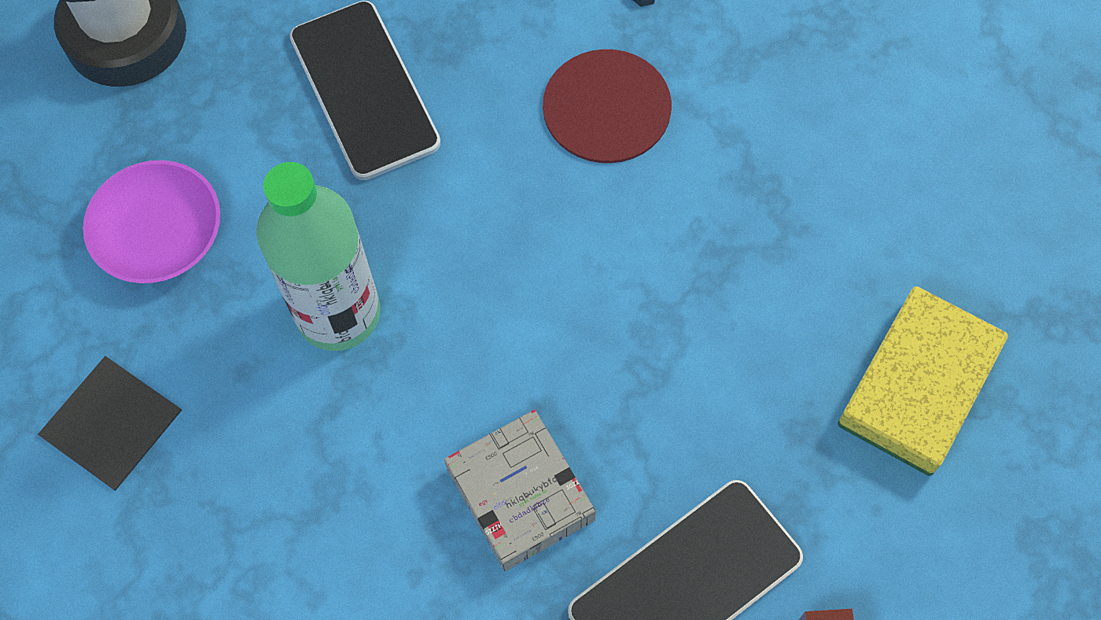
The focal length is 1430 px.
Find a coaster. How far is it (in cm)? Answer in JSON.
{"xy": [607, 105], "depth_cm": 109.5}
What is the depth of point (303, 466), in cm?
99.1
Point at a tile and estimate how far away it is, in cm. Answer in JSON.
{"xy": [109, 422], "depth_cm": 100.2}
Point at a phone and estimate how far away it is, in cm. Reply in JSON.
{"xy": [364, 90], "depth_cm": 109.8}
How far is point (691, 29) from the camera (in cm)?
112.5
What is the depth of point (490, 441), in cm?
96.8
